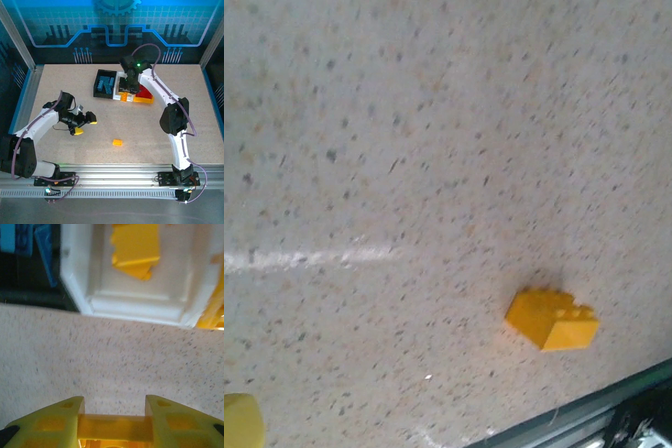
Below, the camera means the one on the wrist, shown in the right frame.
Identify whether the pale scratch at <257, 261> is left or right of the gripper in the image.
=> left
Please tell me how far I should go up or down in the gripper's own frame to center on the pale scratch at <257, 261>.
=> 0.6 centimeters up
What's the along-axis gap between the gripper tips and the pale scratch at <257, 261>?
=> 6.4 centimeters
